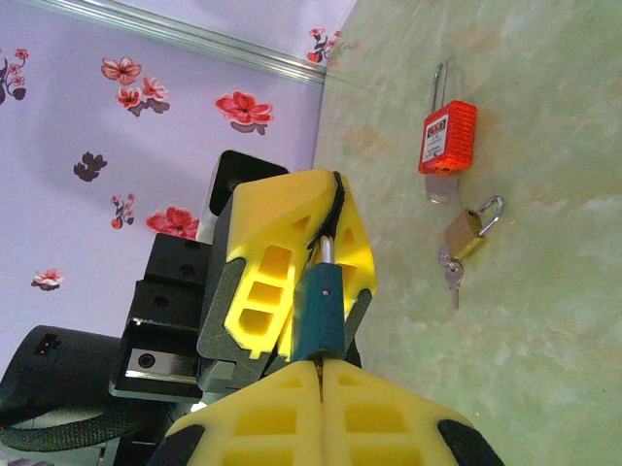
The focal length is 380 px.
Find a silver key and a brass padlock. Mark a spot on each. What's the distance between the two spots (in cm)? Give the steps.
Silver key: pixel (454, 271), depth ≈ 26.2 cm
Brass padlock: pixel (465, 232), depth ≈ 24.3 cm
Gap in the image plane ≈ 2.7 cm
Depth gap = 26.2 − 24.3 = 1.9 cm
Total distance = √(gap in the image plane² + depth gap²) = √(2.7² + 1.9²) = 3.3 cm
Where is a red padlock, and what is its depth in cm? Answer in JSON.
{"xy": [448, 140], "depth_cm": 26.2}
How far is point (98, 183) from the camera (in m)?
0.68
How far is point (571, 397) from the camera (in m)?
0.17
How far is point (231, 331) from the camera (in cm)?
12.5
